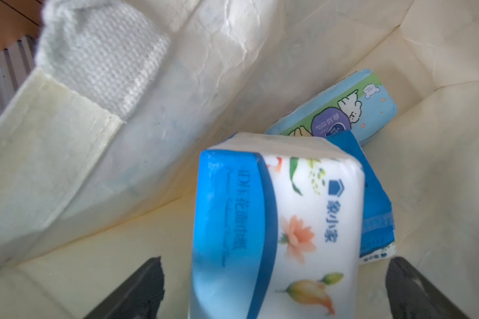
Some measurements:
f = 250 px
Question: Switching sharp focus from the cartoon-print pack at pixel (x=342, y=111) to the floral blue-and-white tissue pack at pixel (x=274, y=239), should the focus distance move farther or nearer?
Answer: nearer

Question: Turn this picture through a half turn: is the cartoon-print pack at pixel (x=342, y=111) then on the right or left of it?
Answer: left

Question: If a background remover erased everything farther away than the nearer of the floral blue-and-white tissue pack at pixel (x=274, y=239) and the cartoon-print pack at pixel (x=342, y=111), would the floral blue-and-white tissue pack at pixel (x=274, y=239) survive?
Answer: yes

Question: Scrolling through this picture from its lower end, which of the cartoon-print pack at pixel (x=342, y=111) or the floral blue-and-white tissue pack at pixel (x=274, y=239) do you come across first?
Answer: the floral blue-and-white tissue pack

